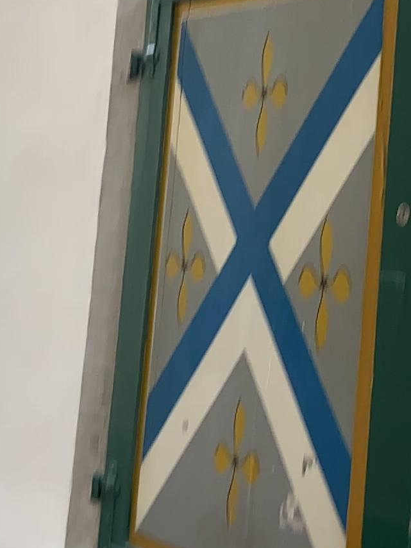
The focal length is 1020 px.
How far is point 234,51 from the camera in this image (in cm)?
229

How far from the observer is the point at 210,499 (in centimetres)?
223

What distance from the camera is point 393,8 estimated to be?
6.25 feet

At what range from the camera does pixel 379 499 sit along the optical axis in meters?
1.88

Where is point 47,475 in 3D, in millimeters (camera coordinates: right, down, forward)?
(-410, 520, 2771)

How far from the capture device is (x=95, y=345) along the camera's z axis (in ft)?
8.73

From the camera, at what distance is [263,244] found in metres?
2.16

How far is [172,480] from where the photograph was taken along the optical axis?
7.70 feet

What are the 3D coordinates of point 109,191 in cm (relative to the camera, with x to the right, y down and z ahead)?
(-25, -21, 264)

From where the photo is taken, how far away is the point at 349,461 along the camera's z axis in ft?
6.34

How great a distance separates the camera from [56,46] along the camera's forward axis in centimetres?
287
